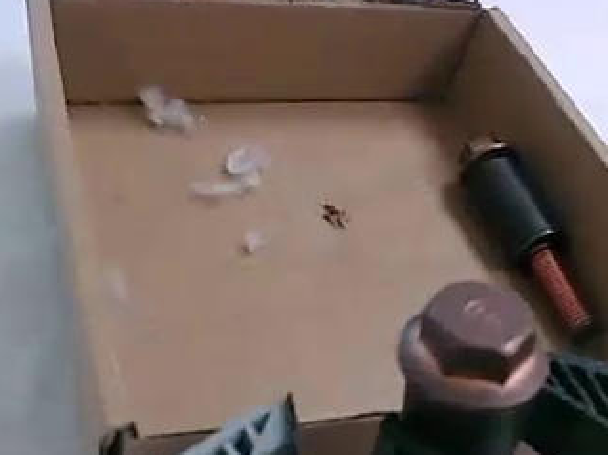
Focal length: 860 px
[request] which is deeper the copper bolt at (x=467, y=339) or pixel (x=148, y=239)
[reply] Pixel (x=148, y=239)
